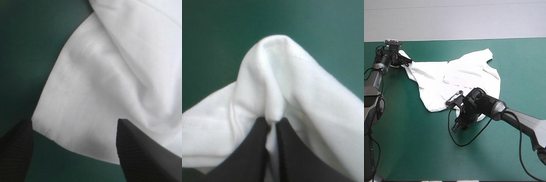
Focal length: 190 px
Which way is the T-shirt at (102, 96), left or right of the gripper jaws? Right
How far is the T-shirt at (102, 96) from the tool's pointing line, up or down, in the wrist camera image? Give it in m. Up by 0.013 m
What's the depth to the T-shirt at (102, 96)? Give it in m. 0.143 m
